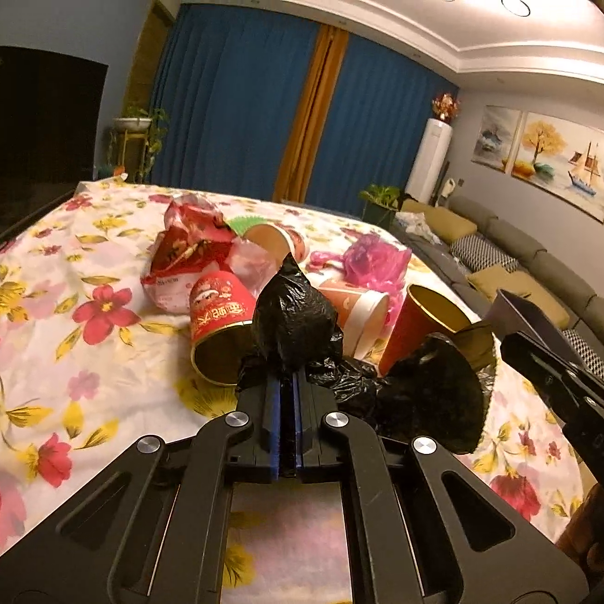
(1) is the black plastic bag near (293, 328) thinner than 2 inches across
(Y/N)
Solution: Y
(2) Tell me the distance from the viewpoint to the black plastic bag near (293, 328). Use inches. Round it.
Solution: Approximately 4 inches.
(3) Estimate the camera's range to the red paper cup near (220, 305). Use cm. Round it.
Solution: Approximately 19 centimeters.
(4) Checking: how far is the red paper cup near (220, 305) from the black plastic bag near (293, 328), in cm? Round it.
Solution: 10 centimeters or so.
